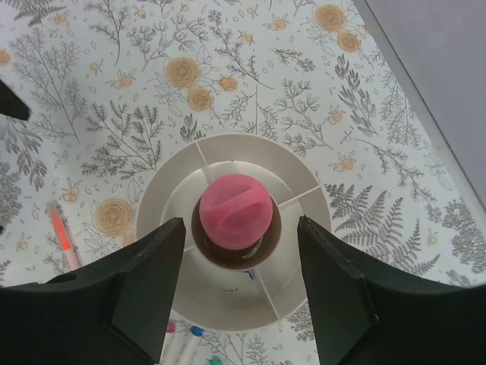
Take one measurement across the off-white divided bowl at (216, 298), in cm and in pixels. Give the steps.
Actual size ≈ 14.7 cm
Edges: (193, 143), (283, 317)
Size in pixels = √((283 − 193)² + (317 − 143)²) = 196 px
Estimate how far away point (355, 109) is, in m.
0.355
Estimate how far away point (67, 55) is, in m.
0.348
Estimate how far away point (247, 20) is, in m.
0.372
